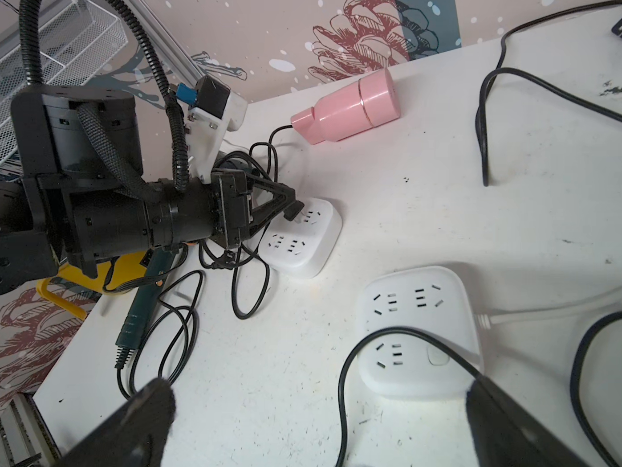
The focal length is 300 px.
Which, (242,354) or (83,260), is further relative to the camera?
(242,354)

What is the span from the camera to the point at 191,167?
0.942ft

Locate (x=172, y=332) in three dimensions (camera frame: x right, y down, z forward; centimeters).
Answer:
(-20.4, 13.5, 45.7)

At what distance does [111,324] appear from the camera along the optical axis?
55.5cm

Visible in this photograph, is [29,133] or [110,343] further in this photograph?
[110,343]

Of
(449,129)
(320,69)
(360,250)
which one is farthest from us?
(320,69)

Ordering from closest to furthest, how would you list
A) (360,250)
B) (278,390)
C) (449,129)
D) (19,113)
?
(19,113)
(278,390)
(360,250)
(449,129)

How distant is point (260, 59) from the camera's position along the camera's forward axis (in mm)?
672

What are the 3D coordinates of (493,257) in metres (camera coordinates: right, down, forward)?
(0.170, 0.020, 0.274)

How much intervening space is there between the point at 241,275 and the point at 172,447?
7.85 inches

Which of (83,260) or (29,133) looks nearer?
(29,133)

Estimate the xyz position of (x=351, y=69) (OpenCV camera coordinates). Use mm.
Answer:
(83, -311, 595)

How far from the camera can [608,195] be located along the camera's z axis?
249mm

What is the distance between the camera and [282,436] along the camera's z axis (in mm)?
295

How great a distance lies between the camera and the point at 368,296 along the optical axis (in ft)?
0.942

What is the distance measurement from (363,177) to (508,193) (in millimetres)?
176

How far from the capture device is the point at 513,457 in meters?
0.076

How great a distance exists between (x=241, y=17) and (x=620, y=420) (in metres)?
0.755

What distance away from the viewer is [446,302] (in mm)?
247

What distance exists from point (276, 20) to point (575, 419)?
0.682 metres

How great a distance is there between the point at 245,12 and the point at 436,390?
68.1cm

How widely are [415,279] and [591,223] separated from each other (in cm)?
15.2

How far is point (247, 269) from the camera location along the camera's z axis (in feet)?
1.454
